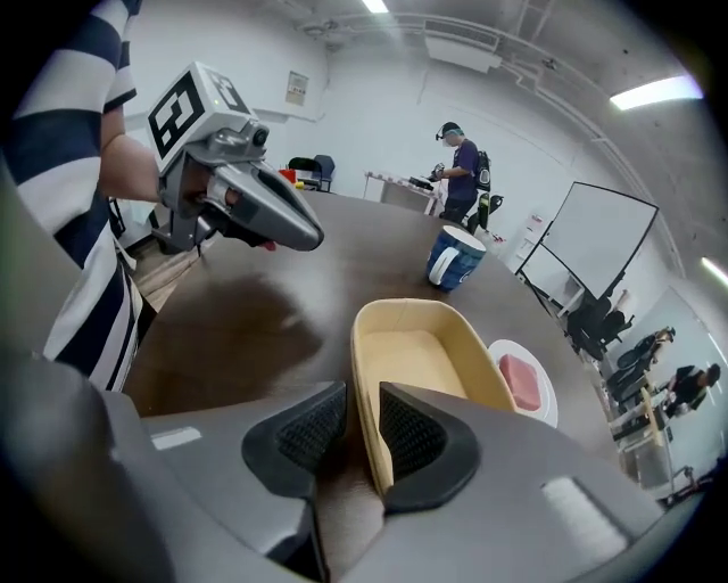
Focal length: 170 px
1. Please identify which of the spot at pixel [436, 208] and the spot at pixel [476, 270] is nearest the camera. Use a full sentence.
Comparing the spot at pixel [436, 208] and the spot at pixel [476, 270], the smaller distance from the camera belongs to the spot at pixel [476, 270].
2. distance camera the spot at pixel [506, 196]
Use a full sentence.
Looking through the camera, the spot at pixel [506, 196] is about 87.3 in away.
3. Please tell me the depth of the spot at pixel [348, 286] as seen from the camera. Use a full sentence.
The distance from the camera to the spot at pixel [348, 286] is 9.5 in.
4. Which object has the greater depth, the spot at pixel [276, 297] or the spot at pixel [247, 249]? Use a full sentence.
Given the spot at pixel [276, 297] and the spot at pixel [247, 249], the farther one from the lens is the spot at pixel [247, 249].
